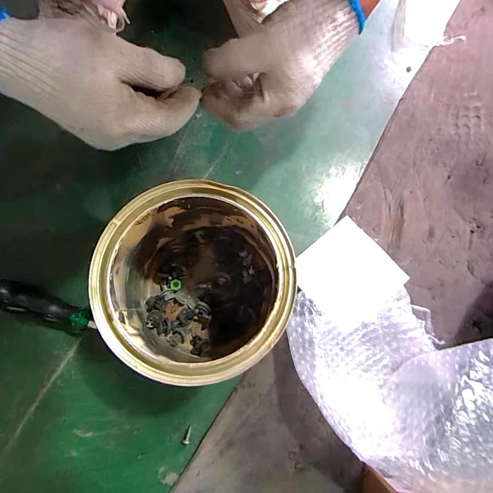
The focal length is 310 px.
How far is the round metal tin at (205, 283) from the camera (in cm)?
31.4
